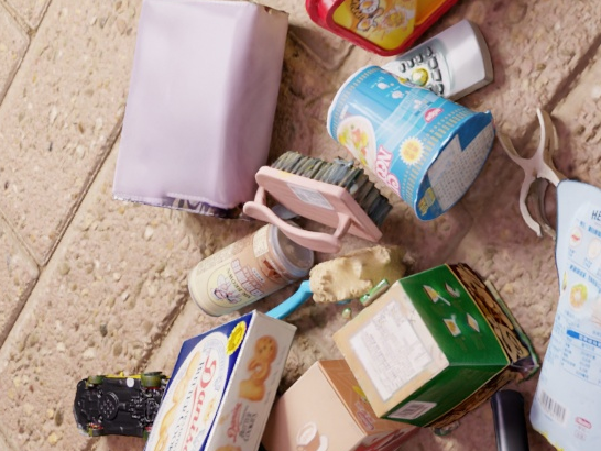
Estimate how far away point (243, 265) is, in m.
0.916
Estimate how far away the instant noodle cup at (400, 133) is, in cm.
81.2
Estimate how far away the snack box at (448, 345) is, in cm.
80.4
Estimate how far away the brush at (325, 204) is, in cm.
86.3
